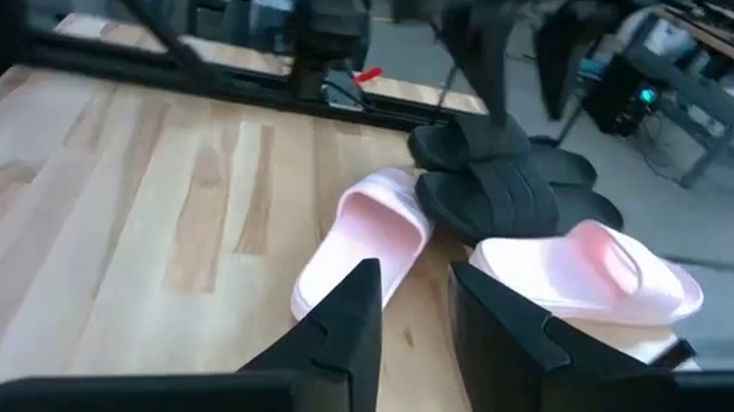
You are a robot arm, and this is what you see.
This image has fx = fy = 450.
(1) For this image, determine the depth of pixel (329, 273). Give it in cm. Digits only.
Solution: 39.9
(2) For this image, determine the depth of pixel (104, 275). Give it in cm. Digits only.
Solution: 37.5
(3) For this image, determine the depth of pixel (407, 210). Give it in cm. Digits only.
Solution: 45.2
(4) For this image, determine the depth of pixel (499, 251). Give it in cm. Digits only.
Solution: 41.8
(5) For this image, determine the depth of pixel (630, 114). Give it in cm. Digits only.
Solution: 323.5
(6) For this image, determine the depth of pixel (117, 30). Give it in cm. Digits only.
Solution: 68.5
